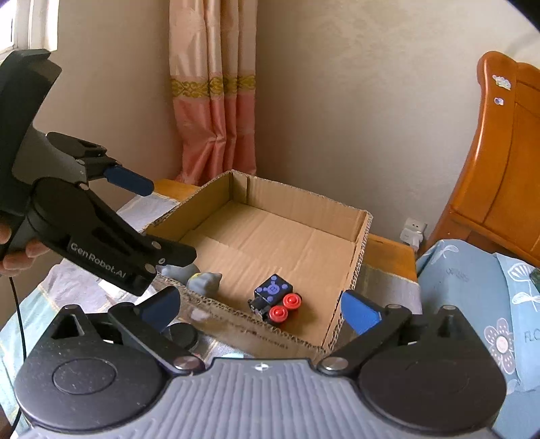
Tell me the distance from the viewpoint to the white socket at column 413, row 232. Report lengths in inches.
33
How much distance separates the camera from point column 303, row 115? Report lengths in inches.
33
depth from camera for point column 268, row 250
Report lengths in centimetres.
37
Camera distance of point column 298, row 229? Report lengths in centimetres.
42
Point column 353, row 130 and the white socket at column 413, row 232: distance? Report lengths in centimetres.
45
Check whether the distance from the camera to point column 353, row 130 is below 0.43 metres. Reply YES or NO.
NO
